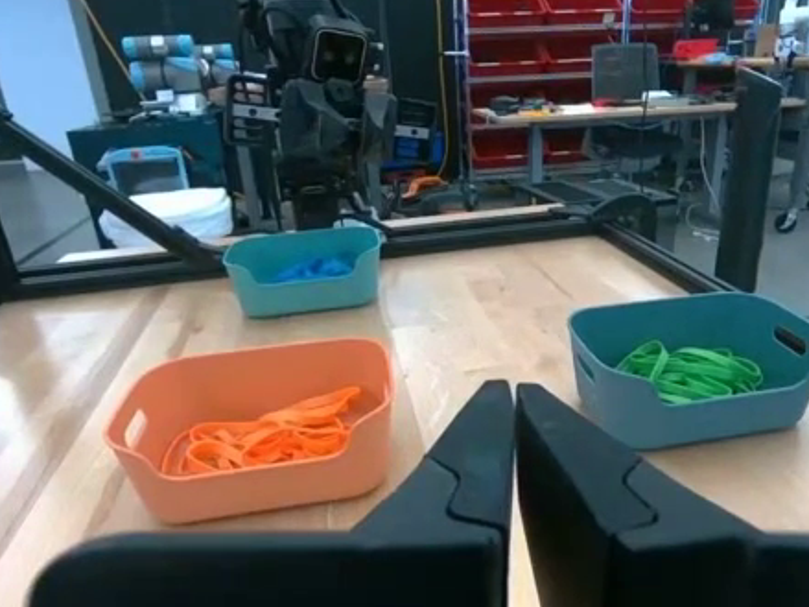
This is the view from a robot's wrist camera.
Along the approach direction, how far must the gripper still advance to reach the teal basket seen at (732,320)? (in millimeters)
315 mm.
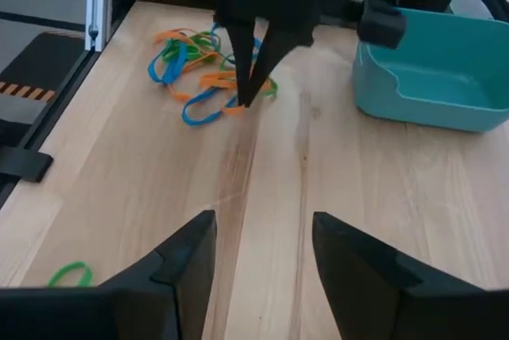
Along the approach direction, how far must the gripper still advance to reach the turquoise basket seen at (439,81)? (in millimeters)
248 mm.
